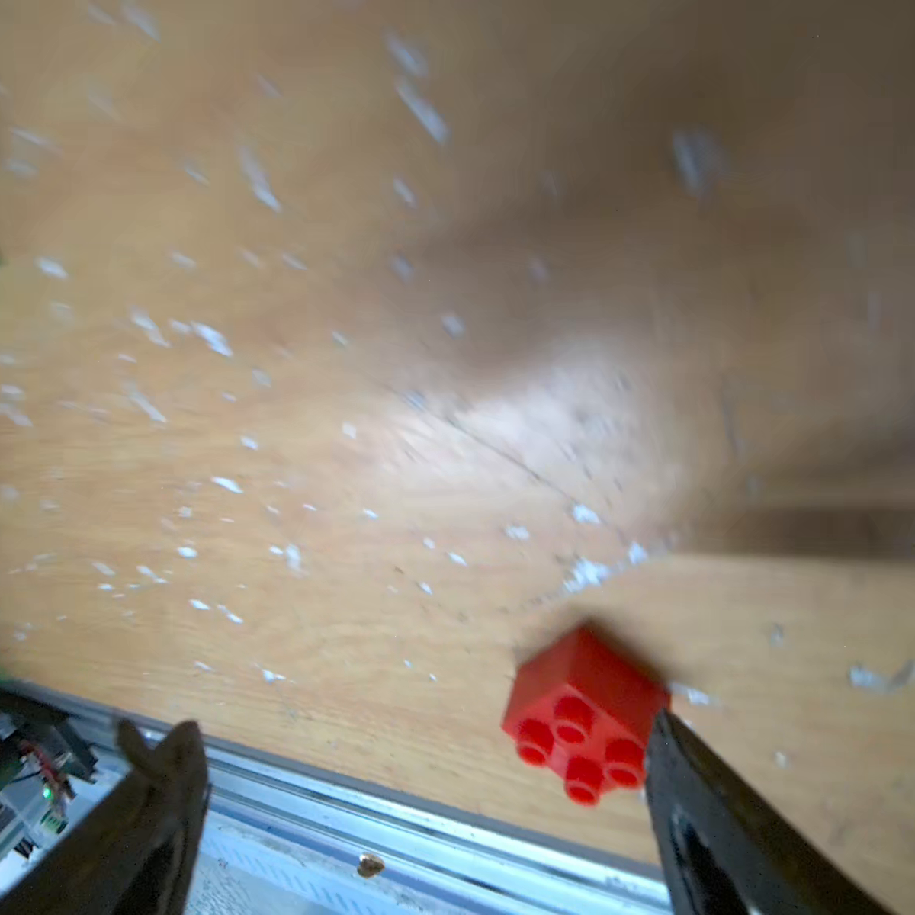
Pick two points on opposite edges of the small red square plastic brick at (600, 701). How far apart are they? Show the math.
Real size ≈ 3.3 cm
Endpoints: (550, 767), (629, 663)
Size in the image = sqrt((629 - 550)^2 + (767 - 663)^2) = 131 px
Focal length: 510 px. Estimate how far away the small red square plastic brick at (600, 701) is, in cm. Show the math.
Distance = focal length * real size / size in the image = 510 * 3.3 / 131 = 12.8 cm
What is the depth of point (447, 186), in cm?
10.0
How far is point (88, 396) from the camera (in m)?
0.181
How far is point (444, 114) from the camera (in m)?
0.094
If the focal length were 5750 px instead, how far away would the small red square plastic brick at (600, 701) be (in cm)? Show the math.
Distance = focal length * real size / size in the image = 5750 * 3.3 / 131 = 144.8 cm
